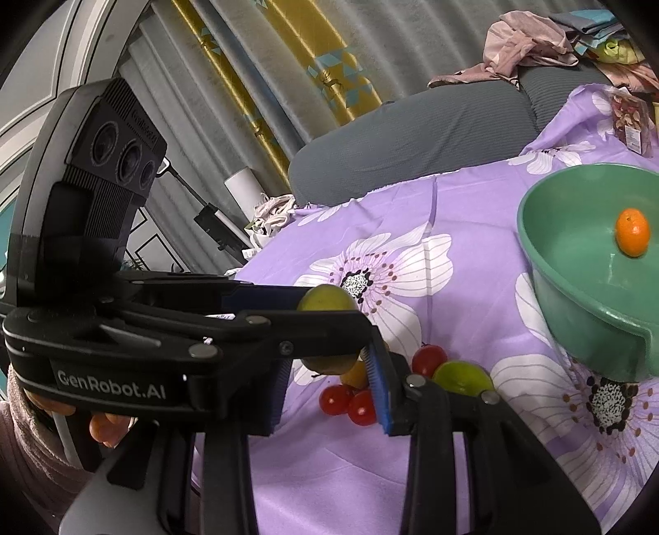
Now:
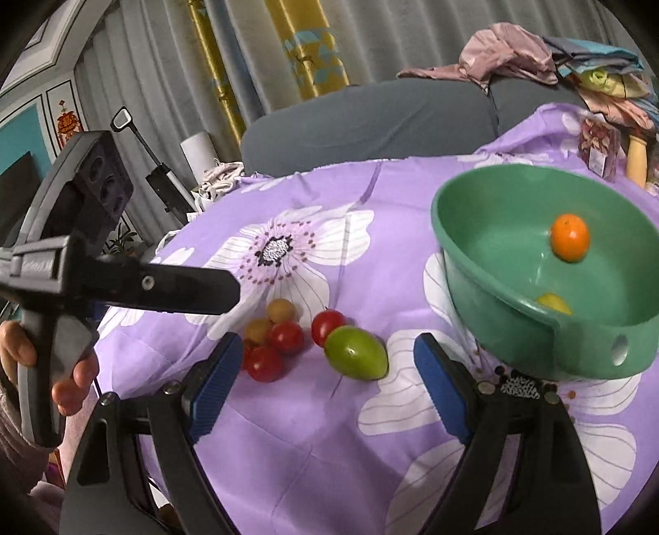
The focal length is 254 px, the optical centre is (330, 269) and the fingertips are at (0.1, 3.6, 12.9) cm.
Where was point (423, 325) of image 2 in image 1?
[525, 351]
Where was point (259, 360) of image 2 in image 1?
[363, 405]
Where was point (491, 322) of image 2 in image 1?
[584, 337]
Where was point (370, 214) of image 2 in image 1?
[447, 238]
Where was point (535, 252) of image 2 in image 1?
[604, 254]
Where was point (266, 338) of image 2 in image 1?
[366, 382]
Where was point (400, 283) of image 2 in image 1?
[493, 308]
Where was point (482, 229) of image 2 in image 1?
[555, 237]
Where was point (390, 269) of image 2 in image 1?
[480, 294]
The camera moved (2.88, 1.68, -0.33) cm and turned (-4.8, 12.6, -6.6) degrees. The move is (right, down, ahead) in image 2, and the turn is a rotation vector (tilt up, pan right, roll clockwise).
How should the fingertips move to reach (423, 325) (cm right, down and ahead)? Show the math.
Same point in image 1: (525, 351)
Lens distortion: too large to triangulate
Depth ≈ 14.5 cm
Right of the camera ≈ 5.6 cm
Down from the camera ≈ 3.4 cm
Offset = (right, down, depth) - fingertips = (5.6, 3.4, 14.5) - (0.1, 3.6, 12.9) = (5.5, -0.2, 1.6) cm
Would the fingertips close on that exact spot? no
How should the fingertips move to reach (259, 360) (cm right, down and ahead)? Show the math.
Same point in image 1: (363, 405)
Lens distortion: too large to triangulate
Depth ≈ 17.2 cm
Right of the camera ≈ -5.2 cm
Down from the camera ≈ 6.7 cm
Offset = (right, down, depth) - fingertips = (-5.2, 6.7, 17.2) - (0.1, 3.6, 12.9) = (-5.3, 3.1, 4.3) cm
Would the fingertips close on that exact spot? no
